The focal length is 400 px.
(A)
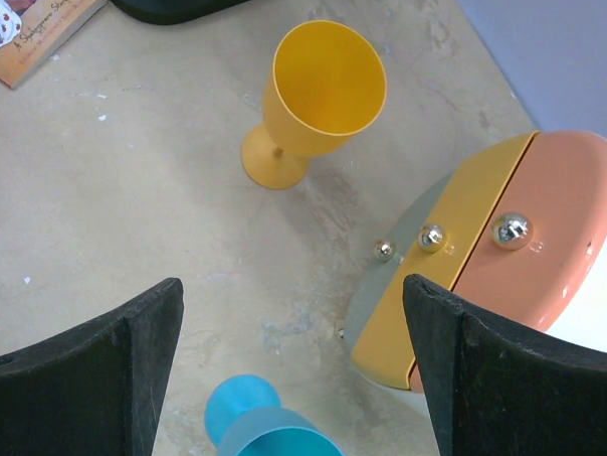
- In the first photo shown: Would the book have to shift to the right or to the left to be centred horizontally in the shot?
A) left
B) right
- B)
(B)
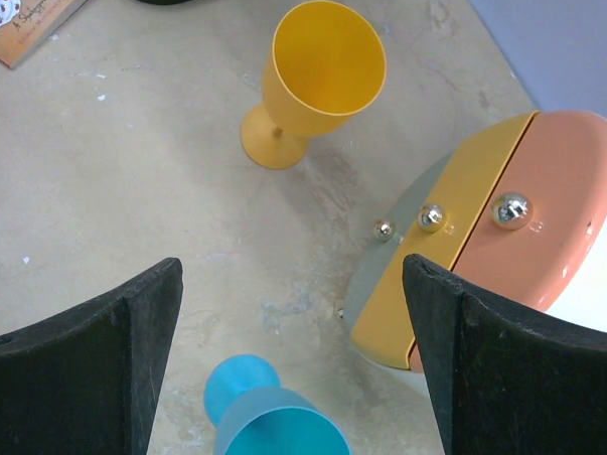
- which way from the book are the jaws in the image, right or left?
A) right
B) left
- A)
